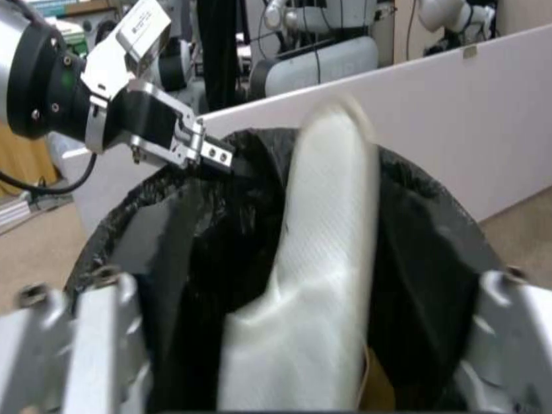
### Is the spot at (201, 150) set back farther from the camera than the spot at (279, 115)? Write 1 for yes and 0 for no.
0

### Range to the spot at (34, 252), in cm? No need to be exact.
about 127cm

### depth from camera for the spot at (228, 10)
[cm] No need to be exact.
about 176cm

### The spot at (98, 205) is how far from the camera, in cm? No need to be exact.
about 53cm

